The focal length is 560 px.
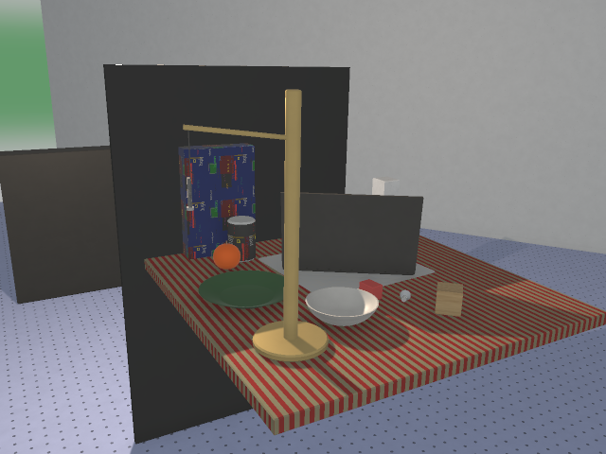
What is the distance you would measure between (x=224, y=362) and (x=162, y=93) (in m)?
0.981

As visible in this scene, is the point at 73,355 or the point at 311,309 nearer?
the point at 311,309

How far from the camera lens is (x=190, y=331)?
1.941m

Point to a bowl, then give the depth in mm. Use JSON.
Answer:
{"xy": [342, 305], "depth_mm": 1210}

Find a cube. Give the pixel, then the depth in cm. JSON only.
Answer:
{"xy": [449, 299], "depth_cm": 118.0}

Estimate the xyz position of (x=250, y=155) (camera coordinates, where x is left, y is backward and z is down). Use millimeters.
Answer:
(141, -1490, -191)

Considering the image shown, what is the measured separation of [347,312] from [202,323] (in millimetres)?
306

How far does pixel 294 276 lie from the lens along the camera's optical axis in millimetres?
1009

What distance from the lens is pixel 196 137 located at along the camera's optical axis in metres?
1.771

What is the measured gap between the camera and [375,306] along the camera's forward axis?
1149mm

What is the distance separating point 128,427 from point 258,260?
3.256 feet

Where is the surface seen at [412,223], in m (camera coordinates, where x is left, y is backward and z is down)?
(-0.263, -1.340, -0.008)

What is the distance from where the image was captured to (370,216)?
1.339 meters

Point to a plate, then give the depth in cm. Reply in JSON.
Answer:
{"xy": [243, 288], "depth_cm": 129.8}

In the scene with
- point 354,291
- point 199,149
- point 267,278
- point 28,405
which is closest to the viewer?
point 354,291

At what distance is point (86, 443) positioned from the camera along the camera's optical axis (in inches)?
76.90

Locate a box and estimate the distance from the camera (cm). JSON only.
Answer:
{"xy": [215, 193], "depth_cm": 147.5}

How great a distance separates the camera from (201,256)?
150.5 cm

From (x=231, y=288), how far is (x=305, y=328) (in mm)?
274

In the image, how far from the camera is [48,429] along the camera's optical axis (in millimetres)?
2019

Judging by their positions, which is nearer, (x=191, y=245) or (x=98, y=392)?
(x=191, y=245)
